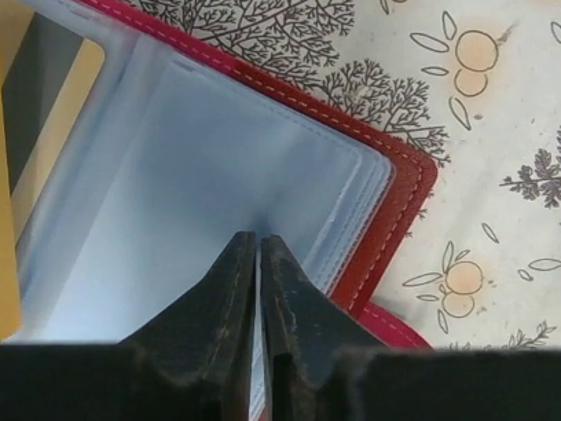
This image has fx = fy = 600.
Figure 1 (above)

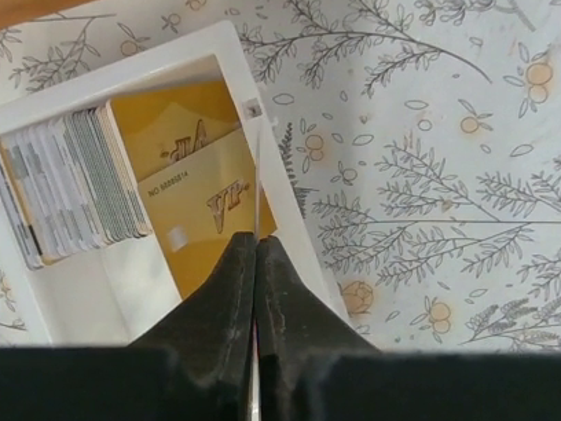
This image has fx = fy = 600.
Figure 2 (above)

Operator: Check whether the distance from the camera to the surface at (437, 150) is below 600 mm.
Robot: yes
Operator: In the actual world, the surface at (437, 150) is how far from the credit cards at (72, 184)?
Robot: about 178 mm
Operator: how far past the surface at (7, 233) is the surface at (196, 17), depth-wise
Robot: about 63 mm
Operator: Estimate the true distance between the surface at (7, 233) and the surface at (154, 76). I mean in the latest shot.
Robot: about 85 mm
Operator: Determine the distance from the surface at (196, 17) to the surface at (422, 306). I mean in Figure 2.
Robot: about 189 mm
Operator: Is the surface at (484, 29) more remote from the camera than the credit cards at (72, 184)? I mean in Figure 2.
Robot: yes
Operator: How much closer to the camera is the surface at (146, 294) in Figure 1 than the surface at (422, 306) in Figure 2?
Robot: 160 mm
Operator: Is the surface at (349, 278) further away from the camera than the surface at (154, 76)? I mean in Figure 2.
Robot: yes
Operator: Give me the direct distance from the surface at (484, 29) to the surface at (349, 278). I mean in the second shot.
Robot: about 143 mm
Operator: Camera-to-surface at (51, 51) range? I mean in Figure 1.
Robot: about 137 mm
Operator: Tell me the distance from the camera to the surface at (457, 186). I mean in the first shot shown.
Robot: about 156 mm
